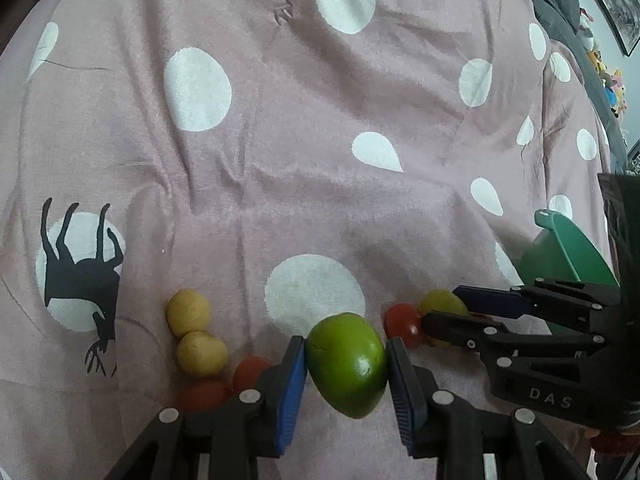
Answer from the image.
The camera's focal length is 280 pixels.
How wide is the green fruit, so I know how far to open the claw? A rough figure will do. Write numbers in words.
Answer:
three centimetres
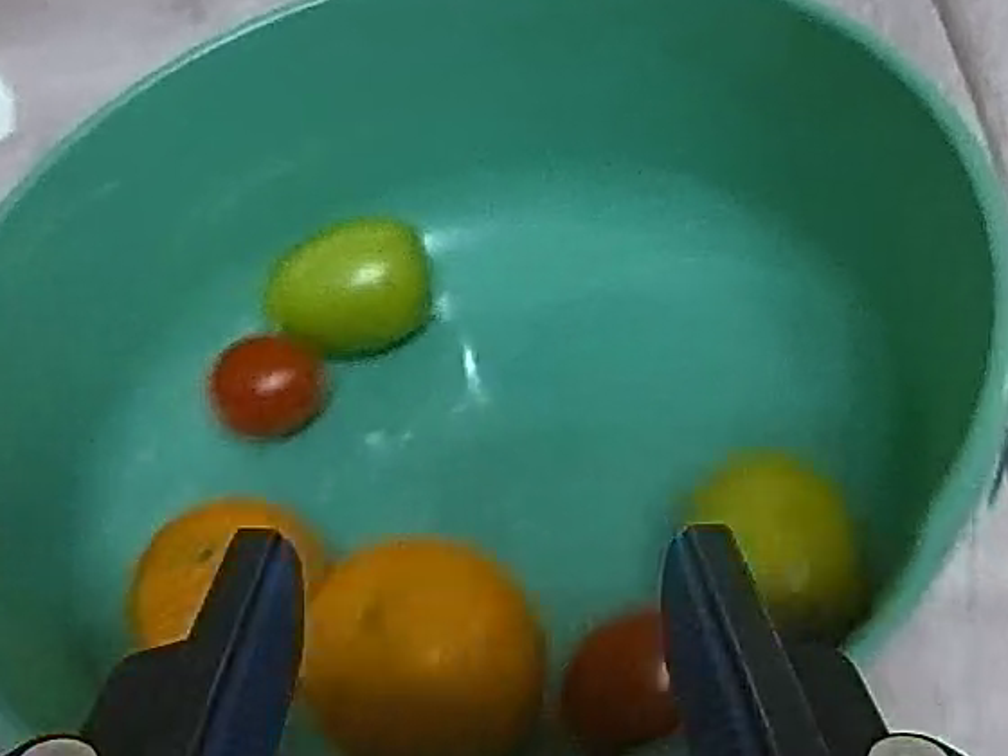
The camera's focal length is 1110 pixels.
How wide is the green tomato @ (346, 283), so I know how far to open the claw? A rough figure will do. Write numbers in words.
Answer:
four centimetres
